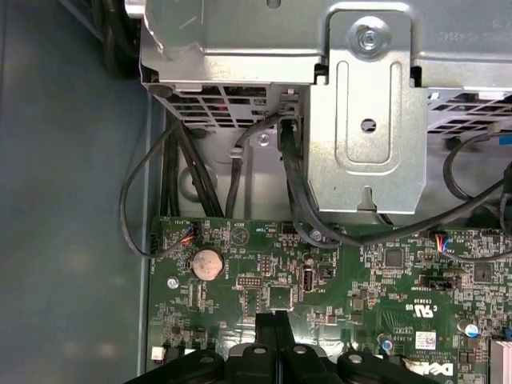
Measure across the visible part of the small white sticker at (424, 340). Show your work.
Real size ≈ 1.3 cm
Opposite edges: (415, 340), (435, 341)
Size in pixels = sqrt((435 - 415)^2 + (341 - 340)^2) = 20 px
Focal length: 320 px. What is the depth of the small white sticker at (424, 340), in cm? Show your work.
Depth = focal length * real size / size in pixels = 320 * 1.3 / 20 = 20.8 cm
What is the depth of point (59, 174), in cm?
12.3
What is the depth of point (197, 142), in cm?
23.4
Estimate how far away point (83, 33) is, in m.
0.135
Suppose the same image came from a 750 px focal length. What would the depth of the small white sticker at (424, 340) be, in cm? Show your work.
Depth = focal length * real size / size in pixels = 750 * 1.3 / 20 = 48.8 cm
